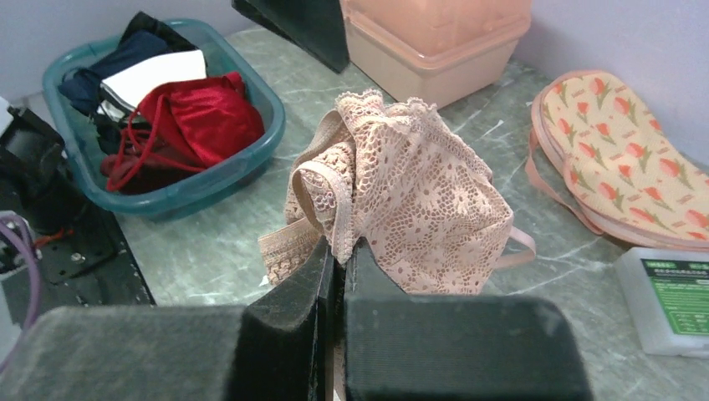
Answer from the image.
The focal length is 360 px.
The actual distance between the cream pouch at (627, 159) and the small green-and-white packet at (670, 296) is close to 21 centimeters.
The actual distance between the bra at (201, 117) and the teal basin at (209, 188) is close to 10 centimeters.
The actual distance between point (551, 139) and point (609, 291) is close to 21 centimeters.
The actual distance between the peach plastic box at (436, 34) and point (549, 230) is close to 29 centimeters.
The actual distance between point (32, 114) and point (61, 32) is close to 31 centimeters.
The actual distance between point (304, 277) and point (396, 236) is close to 6 centimeters.
